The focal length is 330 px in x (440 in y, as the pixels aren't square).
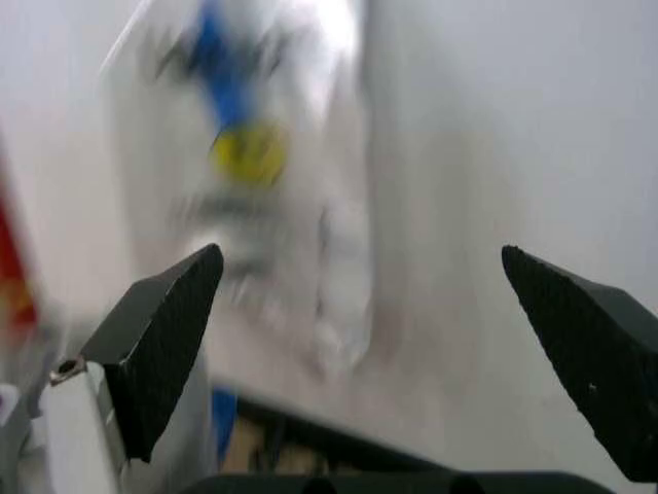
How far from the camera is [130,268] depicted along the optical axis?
654mm

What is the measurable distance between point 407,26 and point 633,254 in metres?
0.237

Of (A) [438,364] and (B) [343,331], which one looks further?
(A) [438,364]

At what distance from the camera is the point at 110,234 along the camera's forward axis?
665 millimetres

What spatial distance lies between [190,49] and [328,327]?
282mm

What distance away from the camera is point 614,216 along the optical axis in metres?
0.263

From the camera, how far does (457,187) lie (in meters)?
0.319

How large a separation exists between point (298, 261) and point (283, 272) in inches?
1.44

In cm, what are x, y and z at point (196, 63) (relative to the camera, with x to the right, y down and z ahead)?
(-14.9, -16.2, 38.5)

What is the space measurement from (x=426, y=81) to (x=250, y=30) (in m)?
0.201

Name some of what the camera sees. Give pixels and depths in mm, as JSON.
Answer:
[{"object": "hanging bag", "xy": [243, 195], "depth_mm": 428}]

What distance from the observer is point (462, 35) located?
0.290m

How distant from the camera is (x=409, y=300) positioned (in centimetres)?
36.8

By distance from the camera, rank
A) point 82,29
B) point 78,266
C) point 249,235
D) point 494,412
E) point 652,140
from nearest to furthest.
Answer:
1. point 652,140
2. point 494,412
3. point 249,235
4. point 82,29
5. point 78,266

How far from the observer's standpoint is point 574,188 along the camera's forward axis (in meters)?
0.272

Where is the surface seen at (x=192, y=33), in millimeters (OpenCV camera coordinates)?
(-149, -183, 375)

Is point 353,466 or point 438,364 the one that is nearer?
point 438,364

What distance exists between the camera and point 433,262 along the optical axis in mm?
345
